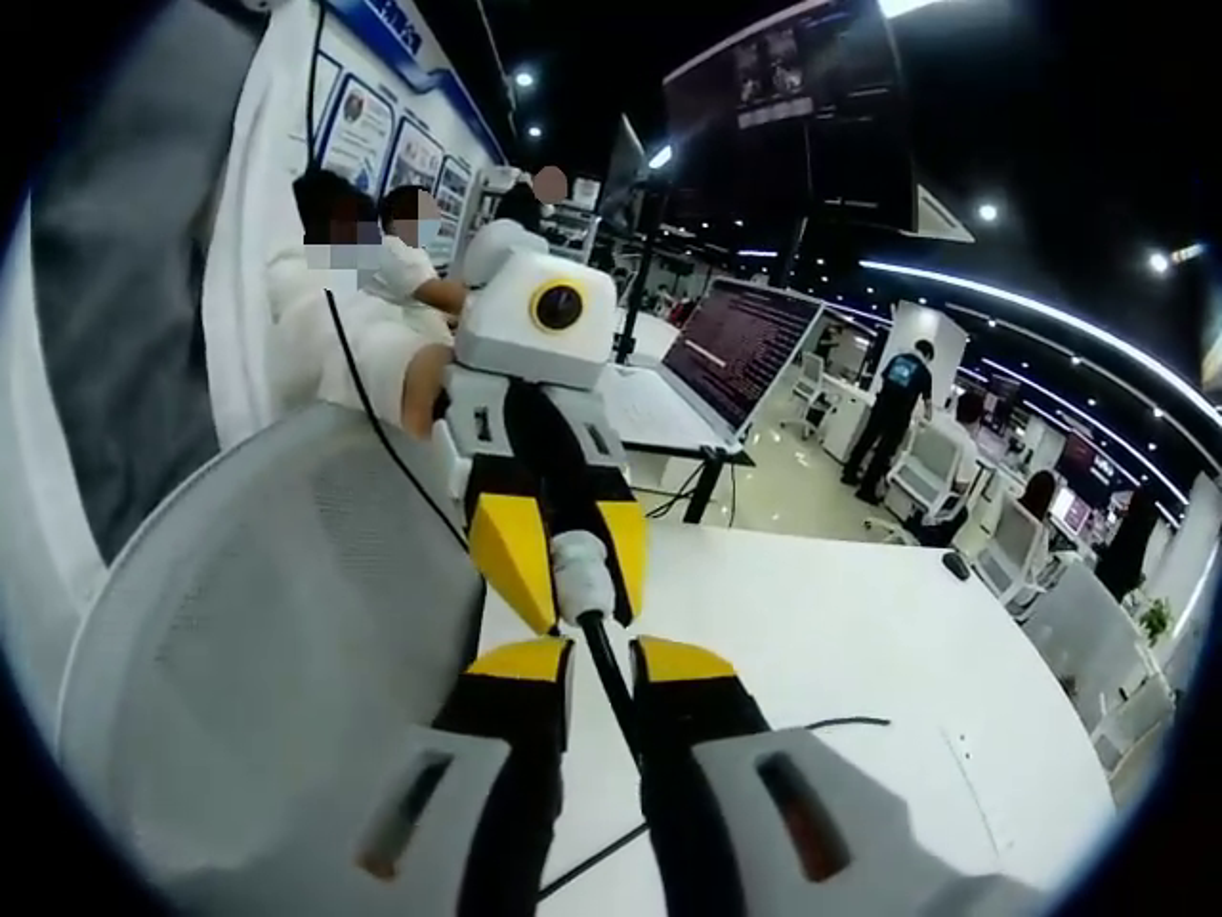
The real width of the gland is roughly 1.8 cm.
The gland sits 13.1 cm from the camera.
